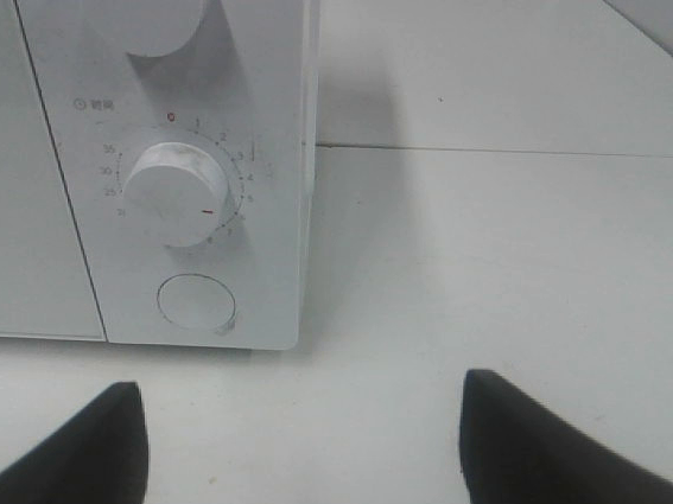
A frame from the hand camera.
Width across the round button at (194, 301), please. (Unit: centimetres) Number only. 3.5
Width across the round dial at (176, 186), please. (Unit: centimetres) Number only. 3.6
